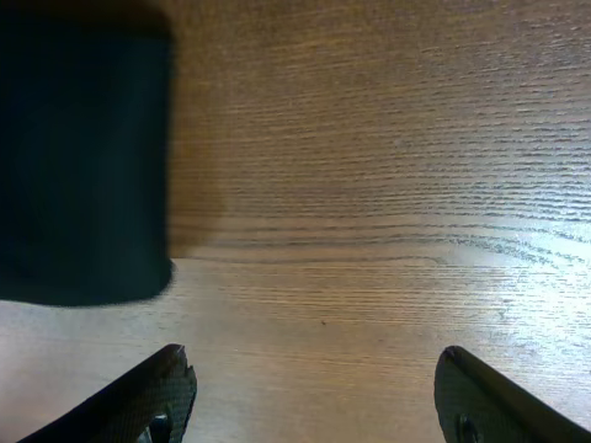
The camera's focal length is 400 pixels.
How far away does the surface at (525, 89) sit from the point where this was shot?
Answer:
Roughly 5.7 in.
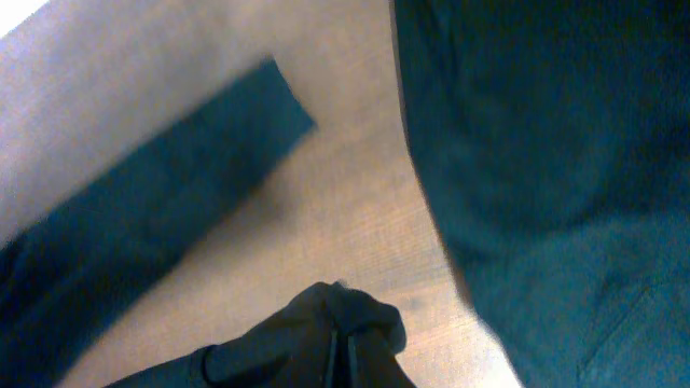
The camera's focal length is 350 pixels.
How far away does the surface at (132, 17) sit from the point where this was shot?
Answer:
Roughly 13.1 in.
